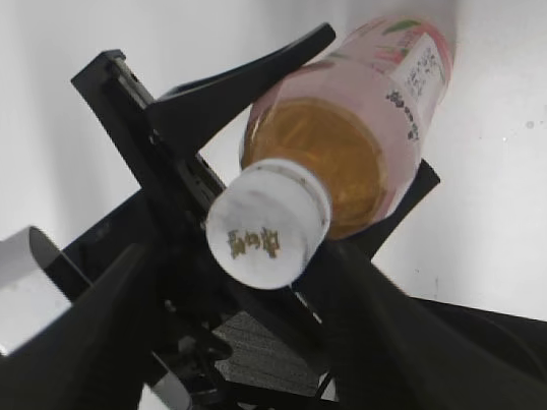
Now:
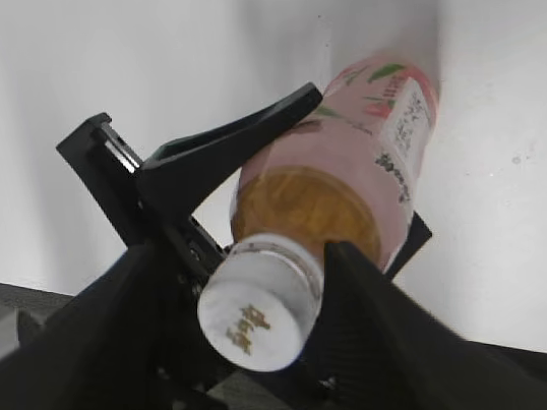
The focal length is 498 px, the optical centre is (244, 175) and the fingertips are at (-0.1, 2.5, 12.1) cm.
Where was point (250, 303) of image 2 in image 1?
[257, 215]
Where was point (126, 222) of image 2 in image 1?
[137, 154]
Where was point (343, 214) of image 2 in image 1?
[351, 145]
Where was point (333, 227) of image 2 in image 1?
[341, 156]
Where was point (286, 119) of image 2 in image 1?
[298, 56]
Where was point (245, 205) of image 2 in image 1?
[256, 133]
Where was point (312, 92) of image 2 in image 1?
[326, 28]
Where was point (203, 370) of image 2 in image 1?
[209, 306]
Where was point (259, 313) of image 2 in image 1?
[265, 227]
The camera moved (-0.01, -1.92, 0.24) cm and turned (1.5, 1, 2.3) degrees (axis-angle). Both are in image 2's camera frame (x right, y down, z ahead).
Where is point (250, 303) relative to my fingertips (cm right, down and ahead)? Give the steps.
Same point in image 1: (257, 215)
Lens distortion: small
With the camera's turn undone = (257, 215) rotated by (-1.5, -1, -2.3) degrees = (250, 228)
Disparity in y = 228 − 303 = -75 px
Pixels from centre = 228 − 175 = 53 px
Depth = (focal length × move down − pixels from centre × move ahead) ÷ disparity = (498 × (-1.92) − 53 × 0.24) ÷ (-75) = (-956.16 − 12.72) ÷ (-75) = -968.88 ÷ (-75) = 12.9 cm
Right of the camera = (x − centre x) × depth ÷ focal length = (250 − 244) × 12.9 ÷ 498 = 0.2 cm
Down from the camera = (y − centre y) × depth ÷ focal length = (303 − 175) × 12.9 ÷ 498 = 3.3 cm
From the fingertips = (right, down, depth) − fingertips = (0.2, 3.3, 12.9) − (-0.1, 2.5, 12.1) = (0.3, 0.8, 0.8) cm
Between the fingers? maybe
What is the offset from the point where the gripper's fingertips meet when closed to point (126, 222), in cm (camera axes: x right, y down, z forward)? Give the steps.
Same point in image 1: (137, 154)
Lens distortion: small
With the camera's turn undone = (137, 154) rotated by (-1.5, -1, -2.3) degrees = (127, 171)
Disparity in y = 171 − 222 = -51 px
Pixels from centre = 171 − 175 = -4 px
Depth = (focal length × move down − pixels from centre × move ahead) ÷ disparity = (498 × (-1.92) − (-4) × 0.24) ÷ (-51) = (-956.16 − (-0.96)) ÷ (-51) = -955.2 ÷ (-51) = 18.7 cm
Right of the camera = (x − centre x) × depth ÷ focal length = (126 − 244) × 18.7 ÷ 498 = -4.4 cm
Down from the camera = (y − centre y) × depth ÷ focal length = (222 − 175) × 18.7 ÷ 498 = 1.8 cm
From the fingertips = (right, down, depth) − fingertips = (-4.4, 1.8, 18.7) − (-0.1, 2.5, 12.1) = (-4.3, -0.7, 6.6) cm
Between the fingers? no
